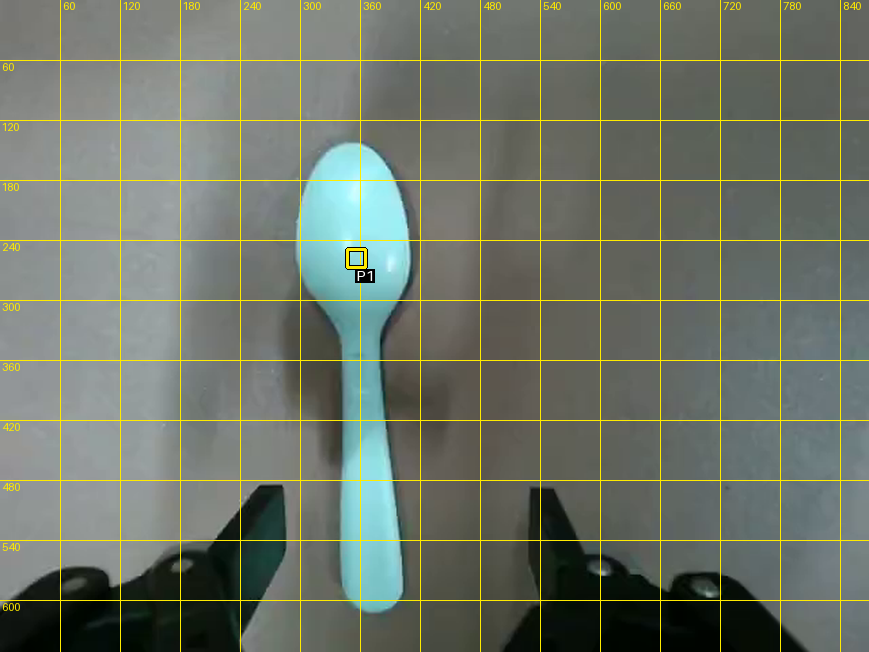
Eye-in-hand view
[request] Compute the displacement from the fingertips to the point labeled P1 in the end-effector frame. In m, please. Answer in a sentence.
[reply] The fingertips need to go 0.015 meters to the left, 0.072 meters up and 0.003 meters forward.
